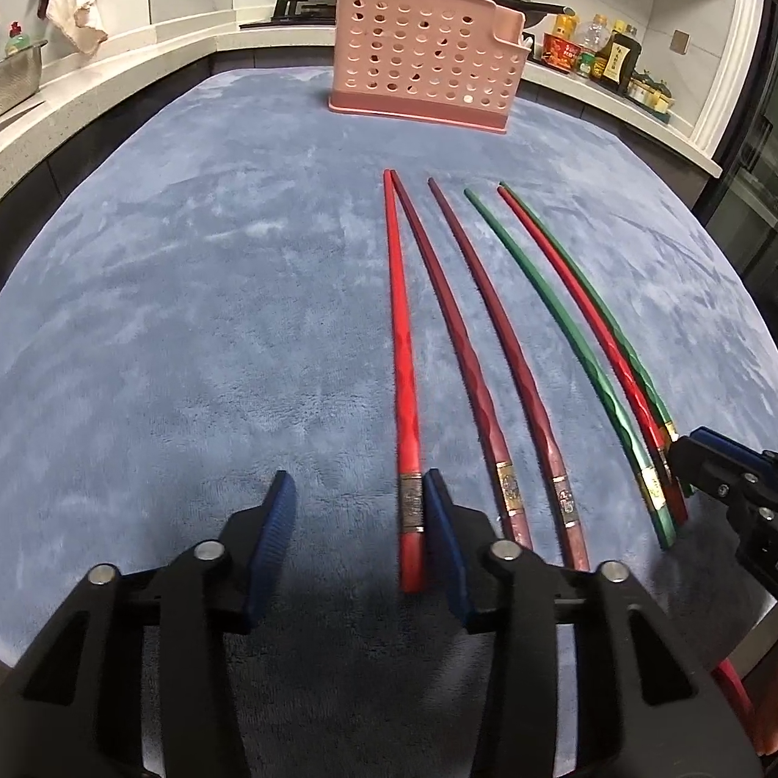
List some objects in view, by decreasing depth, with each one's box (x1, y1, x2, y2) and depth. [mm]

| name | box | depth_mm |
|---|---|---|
| green chopstick | [500, 181, 693, 496] | 143 |
| red chopstick | [428, 178, 590, 571] | 125 |
| red chopstick | [391, 170, 533, 549] | 117 |
| red chopstick | [383, 170, 425, 593] | 111 |

